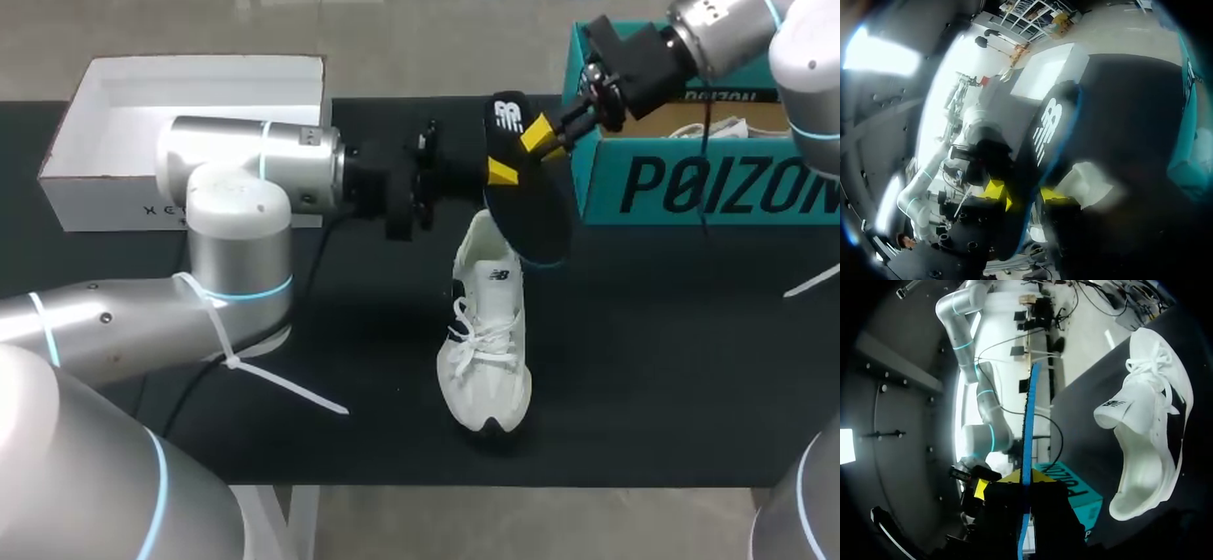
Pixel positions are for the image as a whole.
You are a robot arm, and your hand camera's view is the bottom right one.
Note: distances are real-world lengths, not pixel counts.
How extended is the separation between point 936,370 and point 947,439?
6.422ft

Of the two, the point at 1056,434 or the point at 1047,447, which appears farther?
the point at 1047,447

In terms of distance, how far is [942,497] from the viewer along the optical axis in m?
2.459

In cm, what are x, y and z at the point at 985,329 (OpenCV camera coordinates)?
(-138.4, -311.5, 306.8)

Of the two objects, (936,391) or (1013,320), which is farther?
(1013,320)

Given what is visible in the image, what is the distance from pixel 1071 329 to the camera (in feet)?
5.939

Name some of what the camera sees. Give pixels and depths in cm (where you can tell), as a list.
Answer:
- insole [1029,414]: 9.9 cm
- sneaker [1149,454]

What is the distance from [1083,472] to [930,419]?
3.369 metres

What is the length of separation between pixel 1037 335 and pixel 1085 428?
158.64 inches

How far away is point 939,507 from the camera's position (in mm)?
2137

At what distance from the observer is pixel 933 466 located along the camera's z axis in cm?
237.1

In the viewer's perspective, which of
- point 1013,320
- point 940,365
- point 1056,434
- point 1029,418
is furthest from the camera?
point 1013,320

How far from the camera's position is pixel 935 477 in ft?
7.724

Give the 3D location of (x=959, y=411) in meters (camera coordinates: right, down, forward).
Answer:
(-1.676, -0.289, 2.716)

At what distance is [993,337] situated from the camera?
3.096 meters

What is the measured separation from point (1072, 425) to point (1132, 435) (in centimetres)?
40.5

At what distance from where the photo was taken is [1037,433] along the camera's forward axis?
10.303 feet

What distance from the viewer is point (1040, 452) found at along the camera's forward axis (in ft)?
10.300
